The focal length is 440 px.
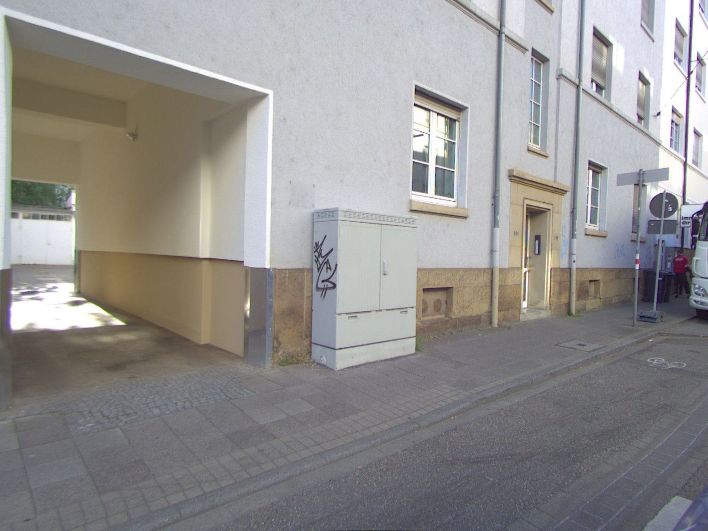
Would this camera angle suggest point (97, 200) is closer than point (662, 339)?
No

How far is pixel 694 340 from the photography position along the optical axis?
781cm

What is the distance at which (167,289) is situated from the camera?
298 inches

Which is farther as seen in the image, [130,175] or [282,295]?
[130,175]

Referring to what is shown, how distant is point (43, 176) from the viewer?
12.3 metres

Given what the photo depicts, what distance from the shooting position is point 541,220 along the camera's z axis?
9912 mm

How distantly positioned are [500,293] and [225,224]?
5138 millimetres

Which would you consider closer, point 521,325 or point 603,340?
point 603,340

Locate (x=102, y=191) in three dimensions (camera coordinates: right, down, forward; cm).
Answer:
(-594, -168, 1069)

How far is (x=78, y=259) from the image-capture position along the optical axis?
42.9 feet

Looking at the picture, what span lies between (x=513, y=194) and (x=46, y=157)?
1220 cm

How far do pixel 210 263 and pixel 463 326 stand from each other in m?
4.30

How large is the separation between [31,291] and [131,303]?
5700 millimetres

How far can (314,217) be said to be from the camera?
555 centimetres

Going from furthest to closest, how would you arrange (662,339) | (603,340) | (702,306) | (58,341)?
(702,306)
(662,339)
(603,340)
(58,341)

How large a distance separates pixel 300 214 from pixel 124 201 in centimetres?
563

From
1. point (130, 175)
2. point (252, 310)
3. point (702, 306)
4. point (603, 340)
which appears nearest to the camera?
point (252, 310)

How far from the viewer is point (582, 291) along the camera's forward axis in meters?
11.0

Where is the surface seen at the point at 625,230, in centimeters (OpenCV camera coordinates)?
(815, -101, 1281)

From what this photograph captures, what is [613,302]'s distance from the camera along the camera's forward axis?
40.9 feet

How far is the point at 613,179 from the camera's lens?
1215cm

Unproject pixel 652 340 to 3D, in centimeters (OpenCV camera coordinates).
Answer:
(539, 131, 770)

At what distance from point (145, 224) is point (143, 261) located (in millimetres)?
770
